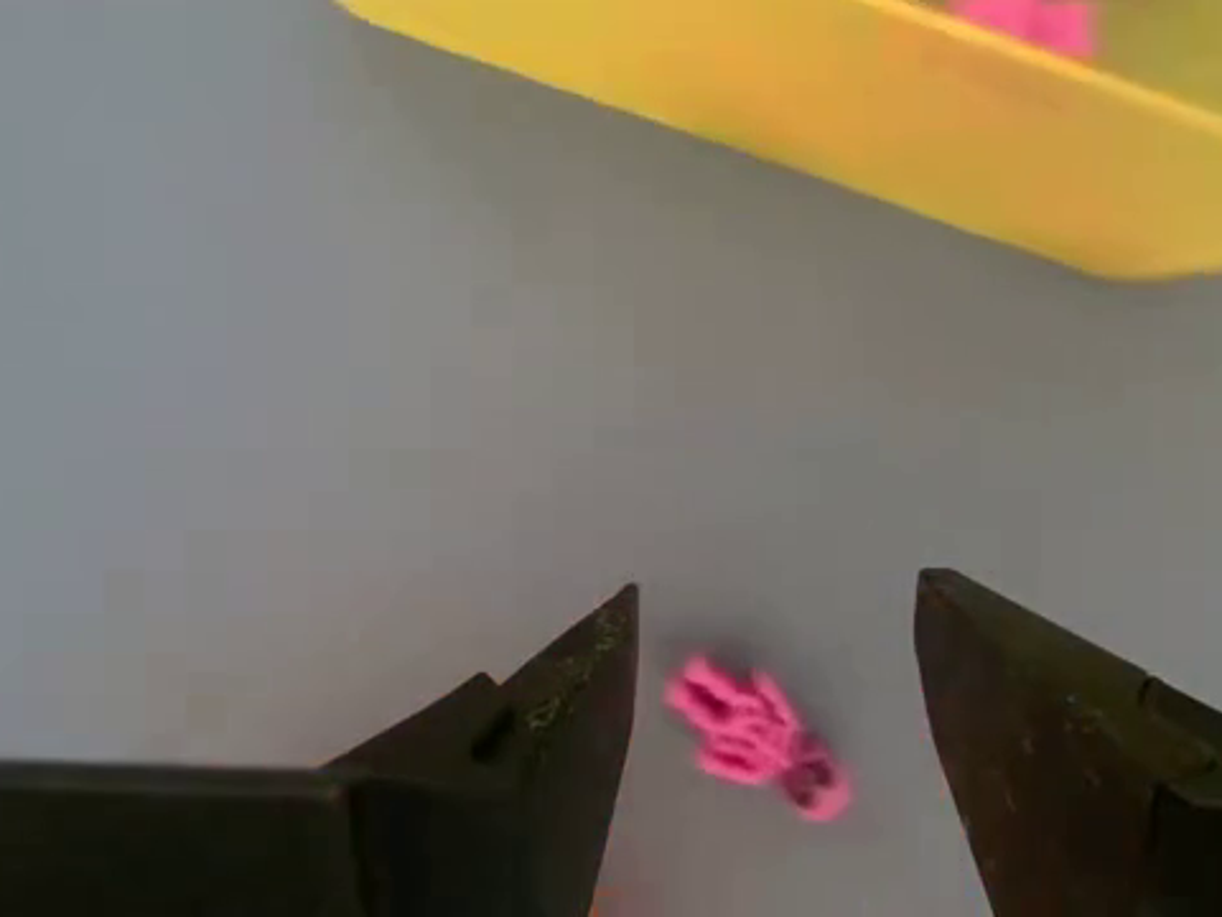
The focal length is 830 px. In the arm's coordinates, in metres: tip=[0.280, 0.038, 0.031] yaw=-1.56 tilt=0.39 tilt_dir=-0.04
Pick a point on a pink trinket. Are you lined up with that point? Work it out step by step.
Pink trinket: at (754, 732)
Where the gripper would land: (733, 581)
Gap right in the picture ≈ 0.003 m
Gap up in the picture ≈ -0.025 m
Picture right, in the arm's axes = (cos(yaw), sin(yaw)) = (cos(-1.56), sin(-1.56)) = (0.011, -1.000)
Picture up, in the arm's axes = (-sin(yaw), cos(yaw)) = (1.000, 0.011)
Move = gap right * picture right + gap up * picture up = 0.003 * (0.011, -1.000) + (-0.025) * (1.000, 0.011) = (-0.025, -0.003) m
Goal = tip + move = (0.280, 0.038) + (-0.025, -0.003) = (0.255, 0.035) m
Distance to move = sqrt((-0.025)^2 + (-0.003)^2) = 0.025 m
Lined up (within 0.02 m)? 0.025 >= 0.02, so no
